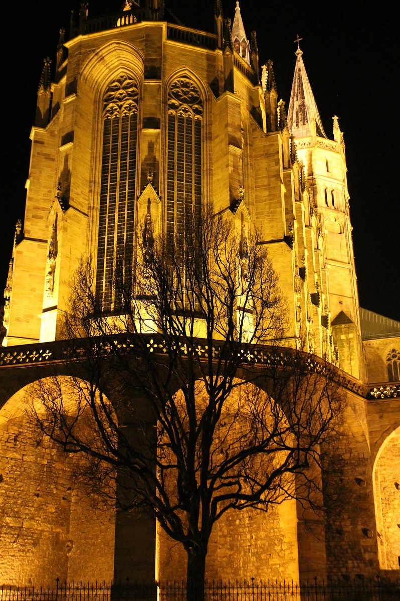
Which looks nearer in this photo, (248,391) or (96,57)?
(248,391)

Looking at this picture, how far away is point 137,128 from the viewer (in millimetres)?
28174

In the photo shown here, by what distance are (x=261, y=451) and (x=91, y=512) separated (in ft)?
27.7

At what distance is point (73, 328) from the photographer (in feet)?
74.4

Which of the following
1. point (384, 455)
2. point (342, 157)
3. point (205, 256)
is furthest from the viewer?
point (342, 157)

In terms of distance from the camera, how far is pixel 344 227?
51439 millimetres

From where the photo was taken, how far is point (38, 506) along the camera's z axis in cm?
2124

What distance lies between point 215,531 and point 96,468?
6788 millimetres

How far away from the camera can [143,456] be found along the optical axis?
15741 millimetres

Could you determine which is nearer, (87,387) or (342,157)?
(87,387)

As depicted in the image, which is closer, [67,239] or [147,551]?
[147,551]

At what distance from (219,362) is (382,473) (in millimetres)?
11268

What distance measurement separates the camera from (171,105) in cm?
2852

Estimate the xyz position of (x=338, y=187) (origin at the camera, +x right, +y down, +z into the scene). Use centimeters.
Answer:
(1017, -826, 5346)

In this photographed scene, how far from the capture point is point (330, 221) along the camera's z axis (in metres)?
51.5

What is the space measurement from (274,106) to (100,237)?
10347mm

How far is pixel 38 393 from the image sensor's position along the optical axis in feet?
66.7

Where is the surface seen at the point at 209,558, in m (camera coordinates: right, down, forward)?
(0.28, 7.72, 21.73)

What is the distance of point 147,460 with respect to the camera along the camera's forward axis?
1709 cm

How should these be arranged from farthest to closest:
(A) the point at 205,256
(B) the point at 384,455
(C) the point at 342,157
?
1. (C) the point at 342,157
2. (B) the point at 384,455
3. (A) the point at 205,256

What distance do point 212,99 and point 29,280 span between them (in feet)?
33.2

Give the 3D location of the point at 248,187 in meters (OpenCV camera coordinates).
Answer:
(1.90, -4.44, 28.62)

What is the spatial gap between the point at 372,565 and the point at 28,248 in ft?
52.5
